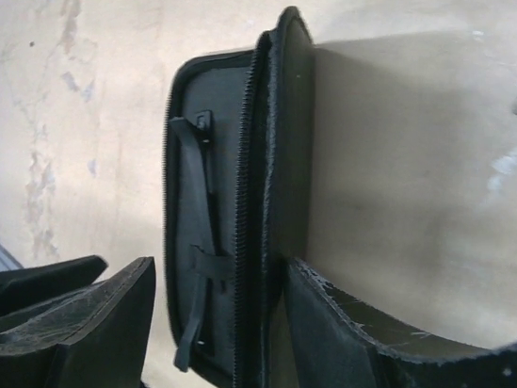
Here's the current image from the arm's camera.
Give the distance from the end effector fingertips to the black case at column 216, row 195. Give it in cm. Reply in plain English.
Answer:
Around 11.1 centimeters to the black case at column 216, row 195.
